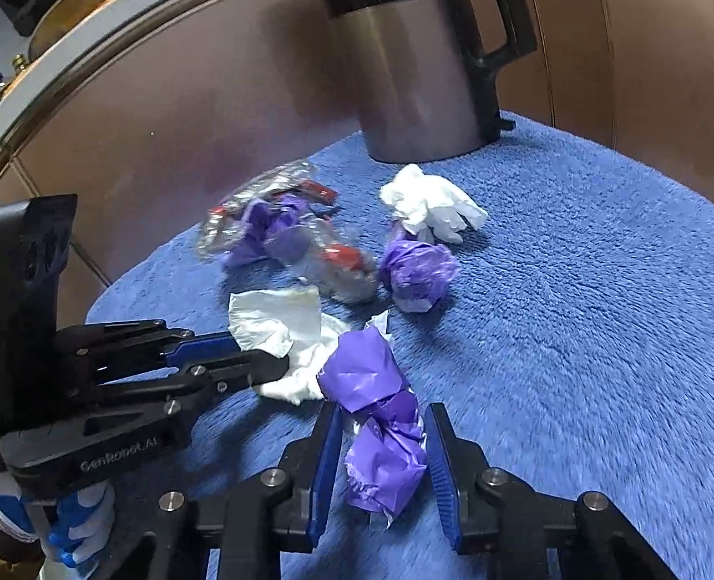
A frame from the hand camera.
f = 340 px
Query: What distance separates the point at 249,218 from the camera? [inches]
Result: 9
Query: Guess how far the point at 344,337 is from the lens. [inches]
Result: 5
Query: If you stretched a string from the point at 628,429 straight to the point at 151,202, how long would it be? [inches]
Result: 20
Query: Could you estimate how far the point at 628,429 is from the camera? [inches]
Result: 4
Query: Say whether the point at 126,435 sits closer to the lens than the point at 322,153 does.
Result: yep
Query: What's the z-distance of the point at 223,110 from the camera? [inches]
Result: 14
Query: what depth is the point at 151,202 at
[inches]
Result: 15
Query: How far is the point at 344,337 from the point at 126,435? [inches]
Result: 4
